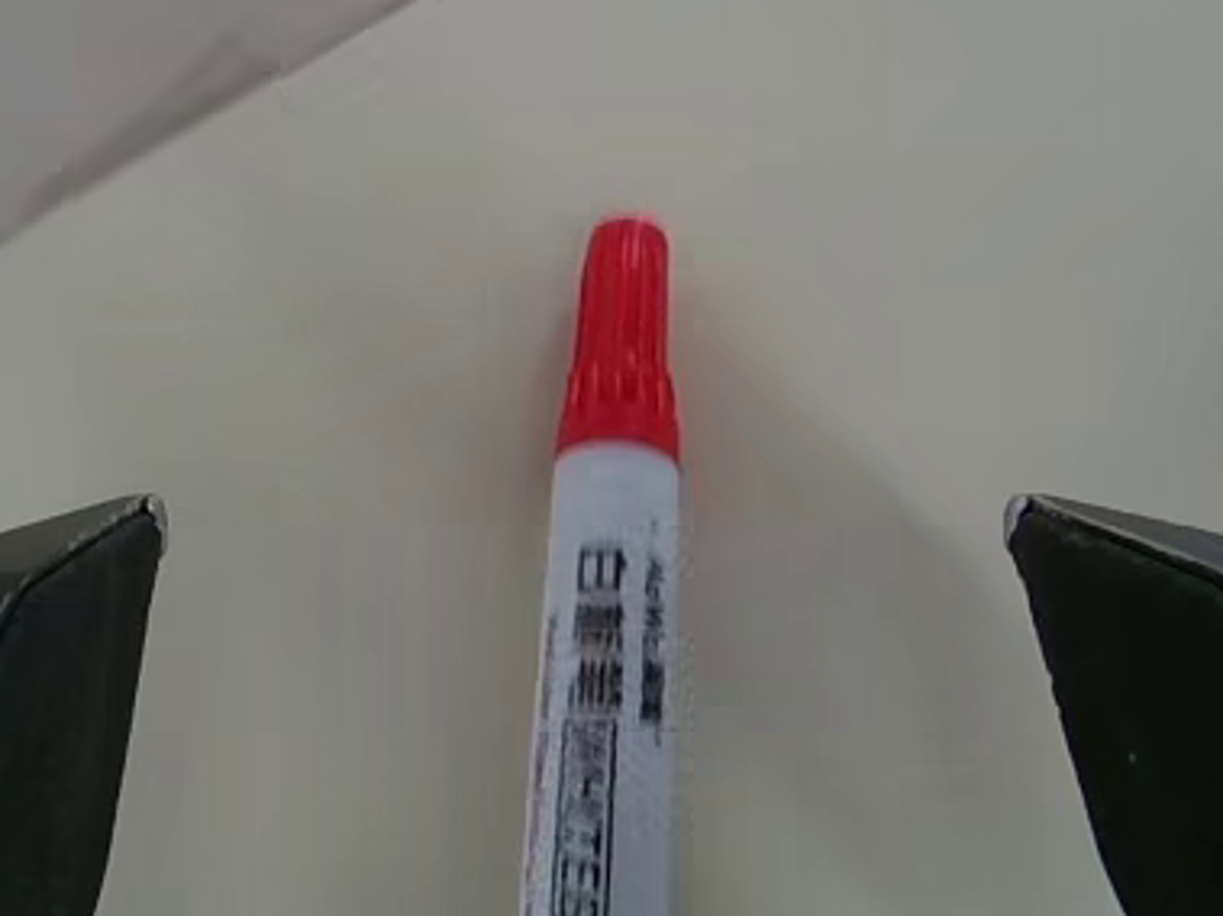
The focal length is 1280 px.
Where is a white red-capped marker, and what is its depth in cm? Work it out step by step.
Pixel: (595, 769)
Edges: (536, 716), (671, 725)
Span in the image = √((671 − 536)² + (725 − 716)²) = 135 px
Physical span ≈ 1.3 cm
Depth = focal length × physical span ÷ span in the image = 1280 × 1.3 ÷ 135 = 12.3 cm
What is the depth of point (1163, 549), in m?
0.083
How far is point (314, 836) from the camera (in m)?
0.128
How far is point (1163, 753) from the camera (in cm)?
8.2
